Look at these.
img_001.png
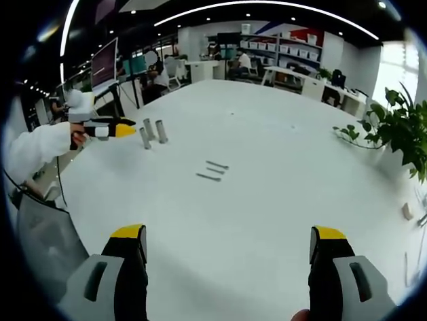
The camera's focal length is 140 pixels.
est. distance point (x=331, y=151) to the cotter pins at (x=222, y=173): 0.35 metres
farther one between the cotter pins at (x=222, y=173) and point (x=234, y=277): The cotter pins at (x=222, y=173)
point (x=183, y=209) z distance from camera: 0.24 metres
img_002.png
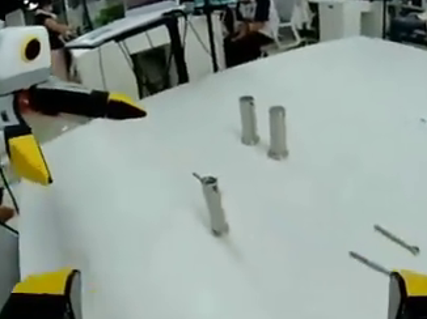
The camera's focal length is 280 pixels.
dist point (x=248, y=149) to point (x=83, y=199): 0.23 metres
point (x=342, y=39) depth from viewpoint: 0.88 metres
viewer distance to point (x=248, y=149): 0.37 metres
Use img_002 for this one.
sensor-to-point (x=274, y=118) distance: 0.32 metres
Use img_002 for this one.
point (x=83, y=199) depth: 0.33 metres
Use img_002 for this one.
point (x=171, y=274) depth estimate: 0.23 metres
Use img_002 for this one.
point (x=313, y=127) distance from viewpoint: 0.39 metres
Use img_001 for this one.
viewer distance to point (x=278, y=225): 0.20 metres
